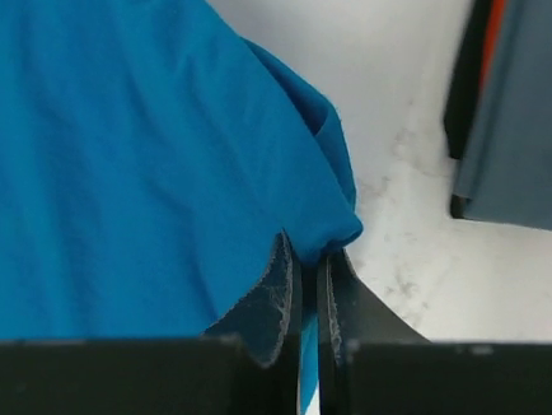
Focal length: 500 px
Is it more than 14 cm from the camera to point x=45, y=197?
Yep.
Is it more than 40 cm from the camera to point x=365, y=106?
Nope.
Is it more than 30 cm from the camera to point x=22, y=288?
Nope.
